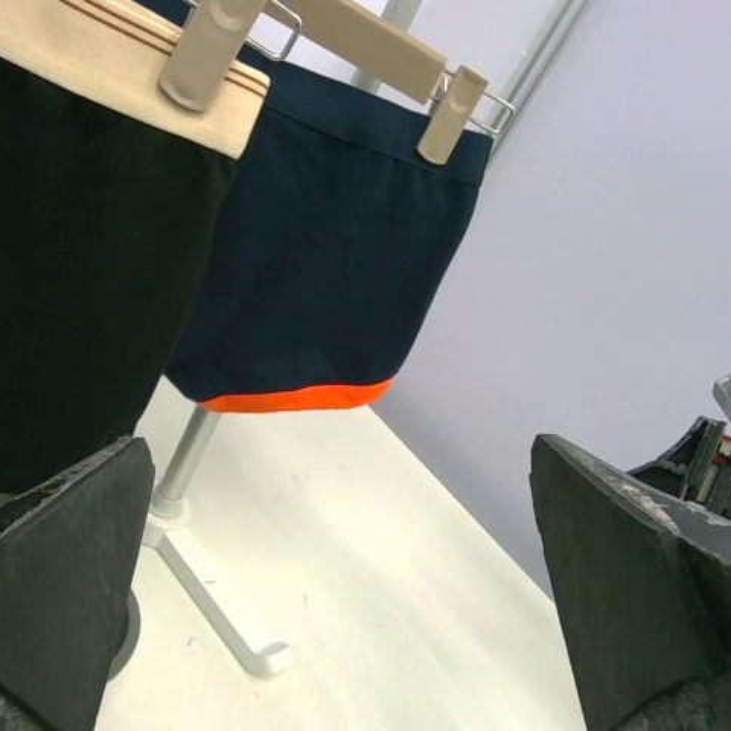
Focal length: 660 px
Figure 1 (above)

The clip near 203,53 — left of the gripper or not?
Yes
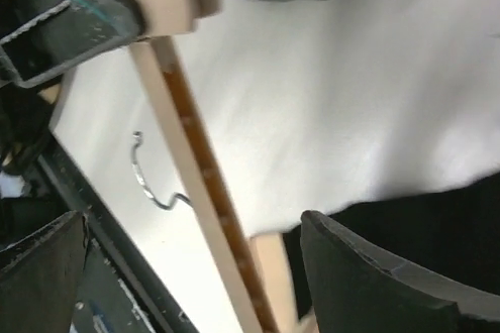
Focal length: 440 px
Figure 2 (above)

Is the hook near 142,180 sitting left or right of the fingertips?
Left
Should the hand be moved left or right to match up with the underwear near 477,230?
Right
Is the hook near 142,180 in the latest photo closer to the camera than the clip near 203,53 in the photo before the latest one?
No
